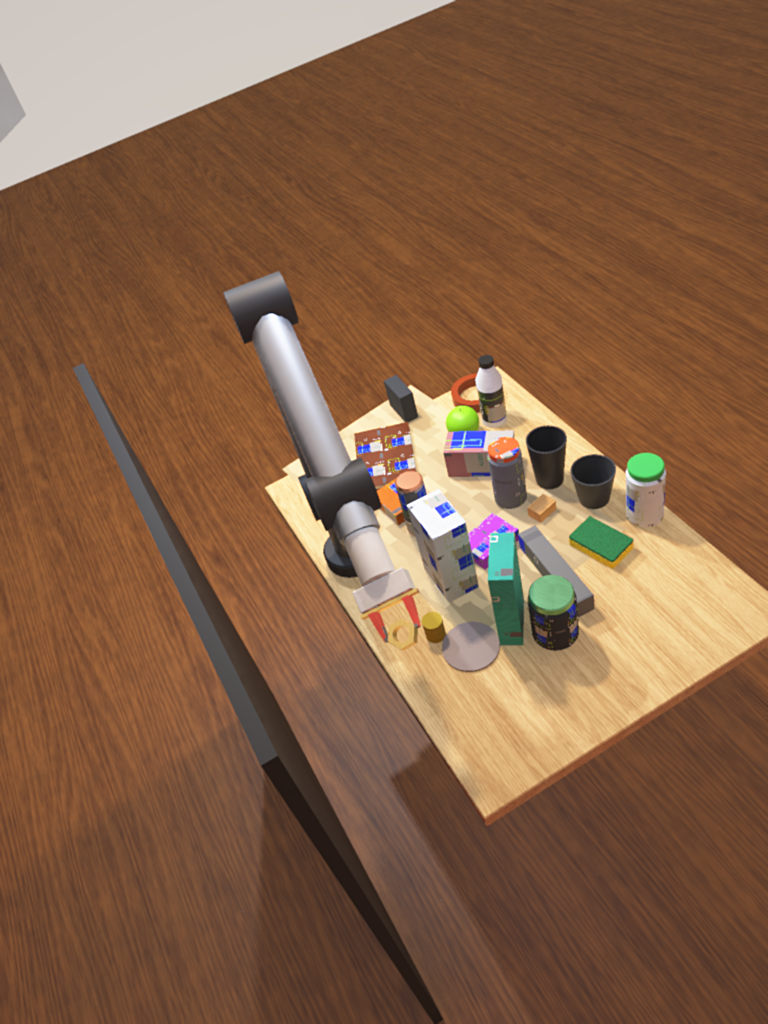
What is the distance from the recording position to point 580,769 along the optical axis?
6.468ft

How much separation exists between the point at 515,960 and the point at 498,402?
44.72 inches

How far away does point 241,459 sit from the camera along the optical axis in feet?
9.75

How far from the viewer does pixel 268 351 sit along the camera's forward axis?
129.9 cm

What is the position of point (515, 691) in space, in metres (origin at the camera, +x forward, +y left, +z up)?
(1.376, -0.212, -0.289)

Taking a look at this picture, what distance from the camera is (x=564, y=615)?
1340 mm

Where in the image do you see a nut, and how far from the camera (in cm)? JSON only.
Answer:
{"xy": [394, 630], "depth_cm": 123.1}

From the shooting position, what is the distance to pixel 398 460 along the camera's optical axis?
5.847ft

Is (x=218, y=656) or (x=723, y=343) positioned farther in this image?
(x=723, y=343)

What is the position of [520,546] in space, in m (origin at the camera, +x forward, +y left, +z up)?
(1.565, -0.250, -0.063)

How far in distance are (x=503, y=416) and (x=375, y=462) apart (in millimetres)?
286

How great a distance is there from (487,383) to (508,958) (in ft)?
3.83

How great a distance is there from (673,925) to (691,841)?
0.18 m

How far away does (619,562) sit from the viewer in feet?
4.93

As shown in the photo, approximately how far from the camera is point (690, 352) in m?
2.87

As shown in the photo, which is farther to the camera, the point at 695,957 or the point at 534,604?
the point at 695,957

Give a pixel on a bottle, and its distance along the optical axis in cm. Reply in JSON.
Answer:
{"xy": [490, 393], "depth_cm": 174.0}

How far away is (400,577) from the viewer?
1.23 metres

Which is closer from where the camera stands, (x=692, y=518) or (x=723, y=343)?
(x=692, y=518)
